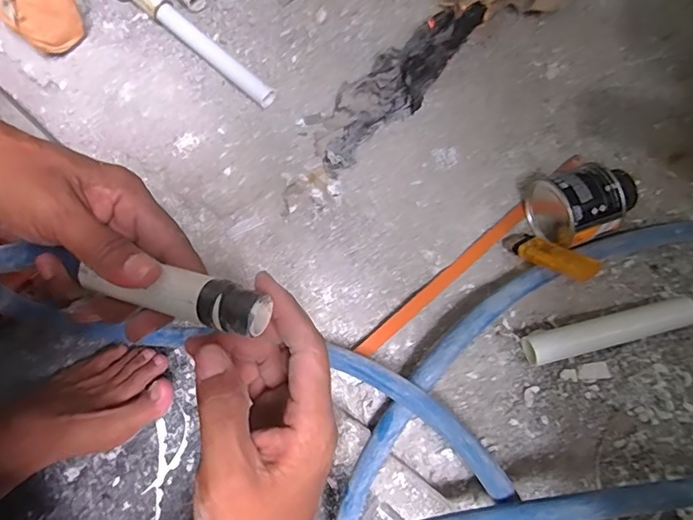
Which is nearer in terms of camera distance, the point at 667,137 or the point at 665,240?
the point at 665,240

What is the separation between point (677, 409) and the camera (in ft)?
1.380

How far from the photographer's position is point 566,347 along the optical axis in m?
0.423

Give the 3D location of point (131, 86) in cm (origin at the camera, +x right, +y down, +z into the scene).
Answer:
(-20.6, -16.6, 48.0)

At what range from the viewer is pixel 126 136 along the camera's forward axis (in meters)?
0.482

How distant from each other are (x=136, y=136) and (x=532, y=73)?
41.0 cm

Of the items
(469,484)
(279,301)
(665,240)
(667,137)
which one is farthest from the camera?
(667,137)

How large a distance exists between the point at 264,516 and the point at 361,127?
354 mm

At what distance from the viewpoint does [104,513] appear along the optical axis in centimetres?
50.6

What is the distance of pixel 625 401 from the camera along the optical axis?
42.6cm

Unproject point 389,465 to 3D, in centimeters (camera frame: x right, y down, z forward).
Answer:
(4.6, 21.9, 53.4)

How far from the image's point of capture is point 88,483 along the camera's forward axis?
0.513 meters

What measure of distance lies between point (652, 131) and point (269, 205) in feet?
1.310

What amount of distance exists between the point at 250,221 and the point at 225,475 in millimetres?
269

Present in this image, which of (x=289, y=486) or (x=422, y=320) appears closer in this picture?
(x=289, y=486)

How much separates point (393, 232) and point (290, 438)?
0.250m

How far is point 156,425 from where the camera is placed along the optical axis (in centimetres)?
53.4

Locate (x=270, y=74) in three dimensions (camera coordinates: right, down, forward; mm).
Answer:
(-77, -188, 507)

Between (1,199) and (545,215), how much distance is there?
0.425 meters

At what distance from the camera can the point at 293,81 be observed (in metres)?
0.509

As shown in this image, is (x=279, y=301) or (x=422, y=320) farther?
(x=422, y=320)

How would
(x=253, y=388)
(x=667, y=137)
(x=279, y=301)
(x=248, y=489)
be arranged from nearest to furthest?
(x=248, y=489) → (x=279, y=301) → (x=253, y=388) → (x=667, y=137)

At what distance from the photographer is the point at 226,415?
0.794 ft
